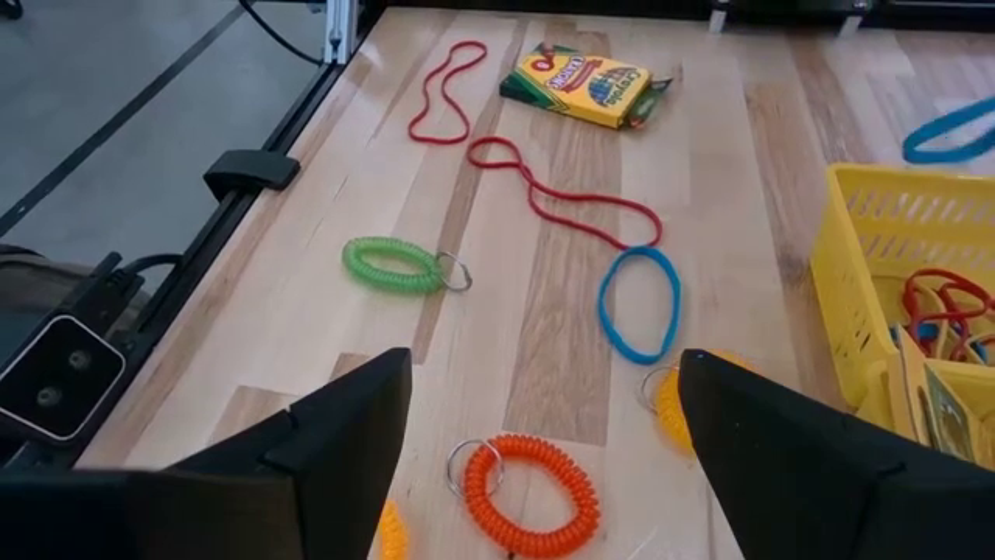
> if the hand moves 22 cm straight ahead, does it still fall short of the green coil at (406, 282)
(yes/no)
no
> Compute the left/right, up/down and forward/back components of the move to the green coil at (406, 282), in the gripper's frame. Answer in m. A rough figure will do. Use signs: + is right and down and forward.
-0.06, 0.04, 0.16
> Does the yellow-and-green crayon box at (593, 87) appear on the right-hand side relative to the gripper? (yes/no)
yes
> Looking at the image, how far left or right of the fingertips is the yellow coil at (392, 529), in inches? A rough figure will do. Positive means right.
-2
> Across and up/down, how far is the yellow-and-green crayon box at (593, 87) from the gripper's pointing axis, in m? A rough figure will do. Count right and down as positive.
0.06, -0.06
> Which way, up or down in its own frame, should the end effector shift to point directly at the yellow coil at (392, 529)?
down
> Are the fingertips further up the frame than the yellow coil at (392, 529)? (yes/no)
yes
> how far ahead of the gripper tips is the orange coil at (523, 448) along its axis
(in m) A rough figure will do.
0.08
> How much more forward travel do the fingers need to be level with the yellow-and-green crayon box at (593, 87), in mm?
299
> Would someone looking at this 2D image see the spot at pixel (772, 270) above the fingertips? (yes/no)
yes
